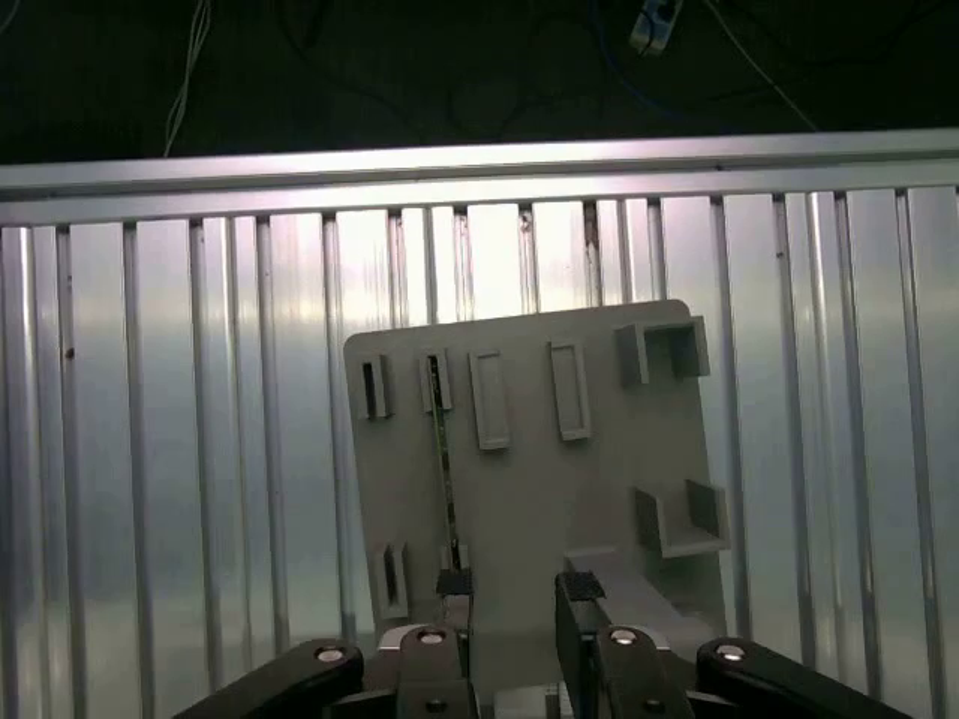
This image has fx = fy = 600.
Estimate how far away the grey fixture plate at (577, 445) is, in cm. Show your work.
Actual span ≈ 20.4 cm
Opposite edges: (363, 518), (708, 480)
Span in pixels = √((708 − 363)² + (518 − 480)²) = 347 px
Distance from the camera = focal length × actual span ÷ span in pixels = 600 × 20.4 ÷ 347 = 35.3 cm
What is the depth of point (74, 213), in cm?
35.2
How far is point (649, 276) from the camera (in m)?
0.363
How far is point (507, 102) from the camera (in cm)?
117.9
